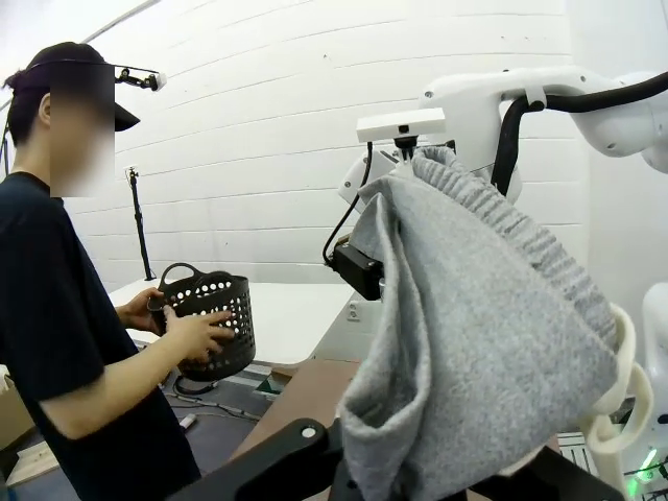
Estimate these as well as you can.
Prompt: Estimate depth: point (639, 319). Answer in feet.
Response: 4.6 ft.

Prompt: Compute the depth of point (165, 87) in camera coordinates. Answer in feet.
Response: 6.1 ft.

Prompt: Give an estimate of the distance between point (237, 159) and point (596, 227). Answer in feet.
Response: 5.8 ft.

